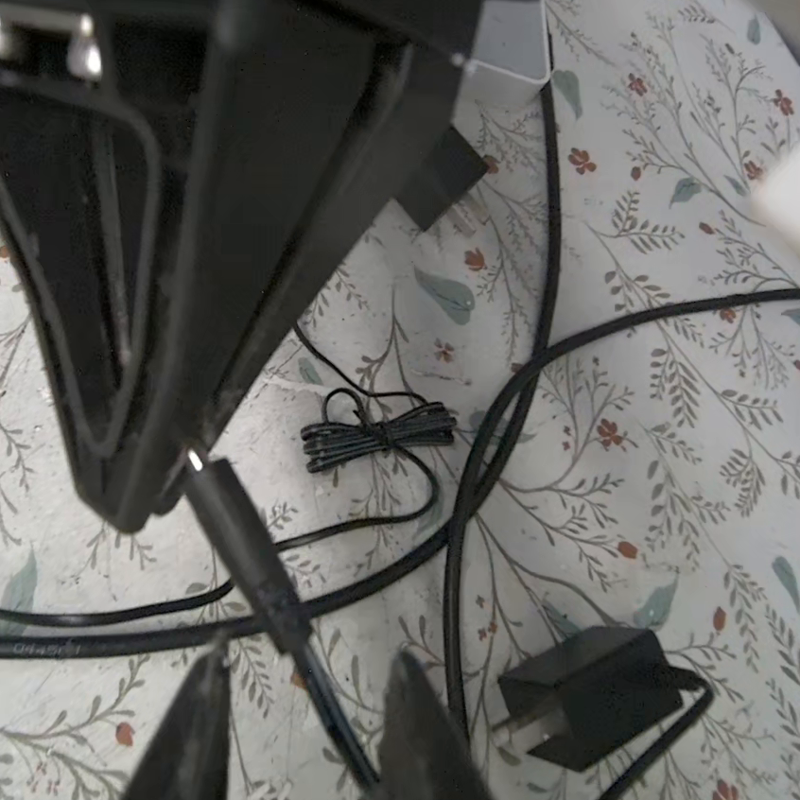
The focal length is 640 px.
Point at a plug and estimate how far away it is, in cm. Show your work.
Position in the image: (603, 686)
Endpoints: (511, 743), (661, 647)
Size in pixels = sqrt((661 - 511)^2 + (743 - 647)^2) = 178 px
True size ≈ 6.2 cm
Depth = focal length * true size / size in pixels = 640 * 6.2 / 178 = 22.3 cm
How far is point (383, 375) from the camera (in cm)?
27.0
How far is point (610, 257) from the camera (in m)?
0.332
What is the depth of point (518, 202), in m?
0.326
